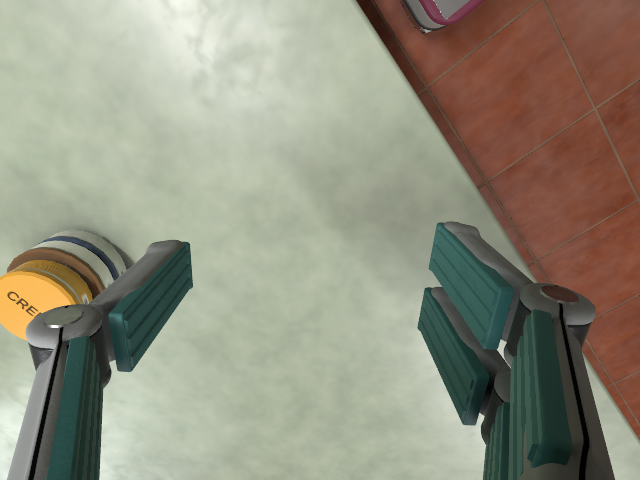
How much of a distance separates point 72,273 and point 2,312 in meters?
0.05

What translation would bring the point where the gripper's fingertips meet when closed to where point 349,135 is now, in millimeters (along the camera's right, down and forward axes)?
(26, -93, 150)

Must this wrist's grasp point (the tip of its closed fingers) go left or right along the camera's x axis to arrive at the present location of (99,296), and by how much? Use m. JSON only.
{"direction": "left", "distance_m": 0.054}

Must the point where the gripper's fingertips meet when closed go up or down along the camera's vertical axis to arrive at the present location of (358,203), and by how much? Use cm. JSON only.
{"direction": "up", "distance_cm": 4.5}

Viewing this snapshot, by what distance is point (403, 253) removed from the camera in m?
0.32

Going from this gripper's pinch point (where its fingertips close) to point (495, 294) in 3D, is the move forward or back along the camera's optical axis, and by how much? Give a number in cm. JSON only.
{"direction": "back", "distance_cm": 3.9}

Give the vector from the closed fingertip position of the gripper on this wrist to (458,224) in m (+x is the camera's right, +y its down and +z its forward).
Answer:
(0.050, -0.021, -0.002)

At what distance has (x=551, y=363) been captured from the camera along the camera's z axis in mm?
65

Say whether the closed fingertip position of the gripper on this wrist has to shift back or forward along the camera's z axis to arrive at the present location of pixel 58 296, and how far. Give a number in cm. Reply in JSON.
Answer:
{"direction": "forward", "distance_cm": 13.3}

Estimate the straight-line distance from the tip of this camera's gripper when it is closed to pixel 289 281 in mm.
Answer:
203

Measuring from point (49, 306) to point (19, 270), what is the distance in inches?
1.22

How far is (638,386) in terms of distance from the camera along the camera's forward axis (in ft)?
4.65

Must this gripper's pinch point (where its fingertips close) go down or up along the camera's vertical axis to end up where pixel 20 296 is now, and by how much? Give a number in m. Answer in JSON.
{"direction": "down", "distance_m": 0.023}

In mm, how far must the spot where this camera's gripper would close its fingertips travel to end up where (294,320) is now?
226

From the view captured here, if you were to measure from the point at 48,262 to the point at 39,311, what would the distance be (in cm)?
3.5

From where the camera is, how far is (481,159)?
108.2 centimetres

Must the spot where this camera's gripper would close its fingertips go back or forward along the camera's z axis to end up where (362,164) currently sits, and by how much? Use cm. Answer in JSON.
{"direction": "forward", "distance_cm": 15.9}

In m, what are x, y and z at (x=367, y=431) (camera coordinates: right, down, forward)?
(0.051, 0.204, 0.404)

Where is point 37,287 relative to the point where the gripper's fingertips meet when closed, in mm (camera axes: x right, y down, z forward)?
(-190, 17, 130)

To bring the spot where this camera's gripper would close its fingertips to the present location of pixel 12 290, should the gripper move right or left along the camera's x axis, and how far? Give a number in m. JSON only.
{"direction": "left", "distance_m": 0.208}
